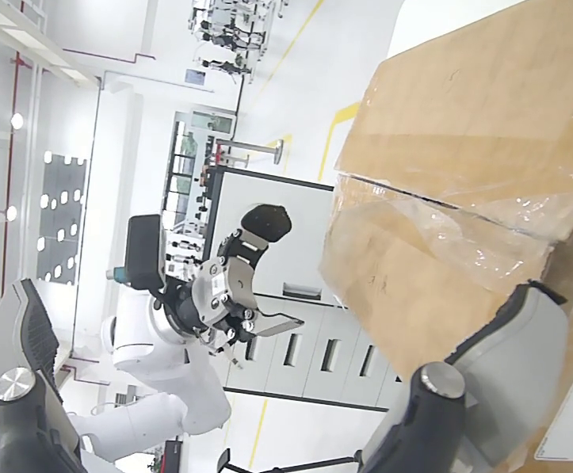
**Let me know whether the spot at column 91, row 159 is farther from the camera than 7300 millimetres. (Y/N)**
N.

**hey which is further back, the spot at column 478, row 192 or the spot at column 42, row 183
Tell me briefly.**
The spot at column 42, row 183 sits farther back.

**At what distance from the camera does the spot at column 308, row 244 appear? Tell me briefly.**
1144 millimetres from the camera.

